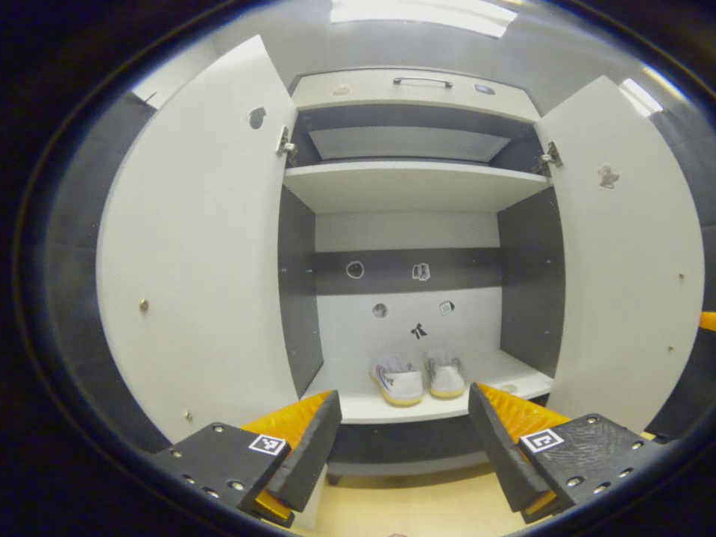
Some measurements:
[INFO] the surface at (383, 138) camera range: 52cm
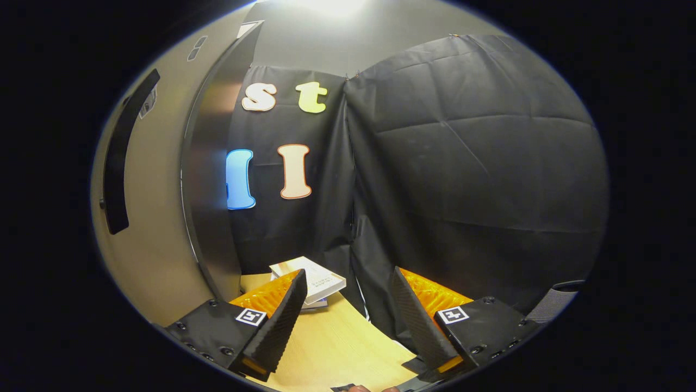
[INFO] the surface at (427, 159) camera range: 55cm
